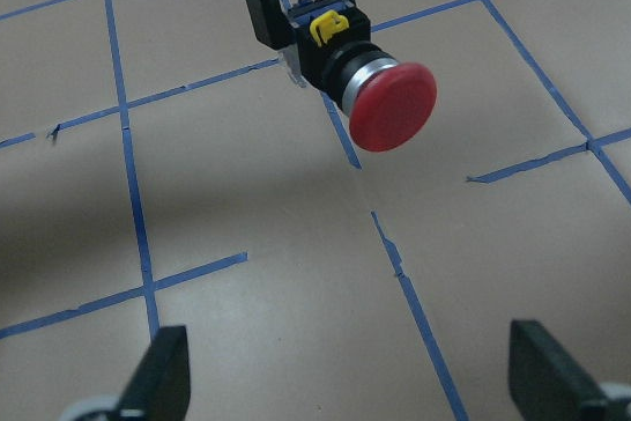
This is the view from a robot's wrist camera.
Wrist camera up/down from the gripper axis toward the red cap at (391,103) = Up.
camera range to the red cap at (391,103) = 23.0 cm.
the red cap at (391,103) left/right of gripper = Right.
